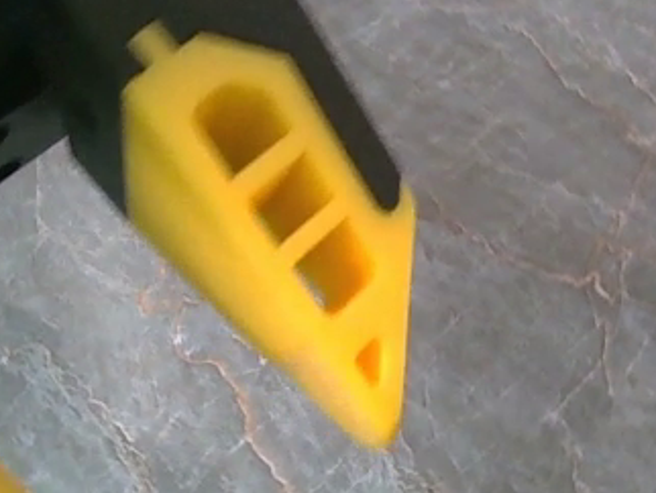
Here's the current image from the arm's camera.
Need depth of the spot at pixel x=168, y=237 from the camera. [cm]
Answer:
13.1 cm.
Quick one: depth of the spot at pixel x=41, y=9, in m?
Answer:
0.105 m.
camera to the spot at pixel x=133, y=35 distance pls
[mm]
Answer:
98 mm.
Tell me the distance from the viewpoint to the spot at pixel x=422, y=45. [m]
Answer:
0.373 m.
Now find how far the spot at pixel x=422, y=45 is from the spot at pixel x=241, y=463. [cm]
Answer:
20.7 cm.
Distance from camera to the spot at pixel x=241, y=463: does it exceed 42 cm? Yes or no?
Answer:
No.
